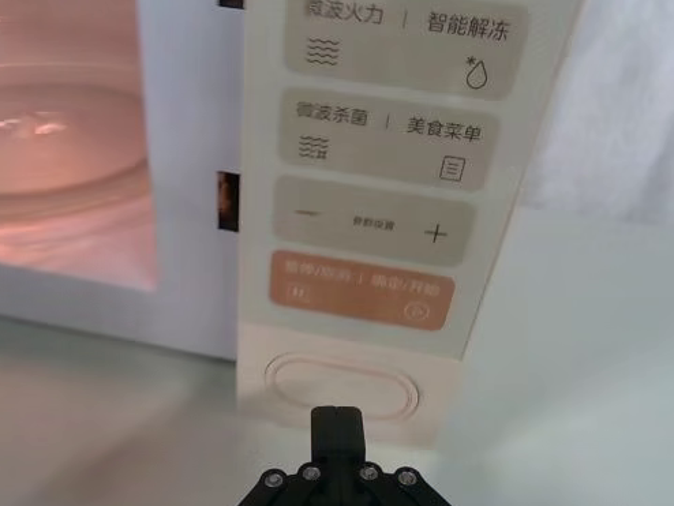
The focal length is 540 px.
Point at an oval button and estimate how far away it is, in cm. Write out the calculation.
Position in the image: (307, 381)
Opposite edges: (266, 375), (417, 398)
Apparent size = √((417 − 266)² + (398 − 375)²) = 153 px
Actual size ≈ 5.6 cm
Distance from the camera = focal length × actual size ÷ apparent size = 540 × 5.6 ÷ 153 = 19.8 cm
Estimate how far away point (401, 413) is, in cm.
20.3
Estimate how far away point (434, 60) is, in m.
0.13
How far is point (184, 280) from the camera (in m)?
0.19
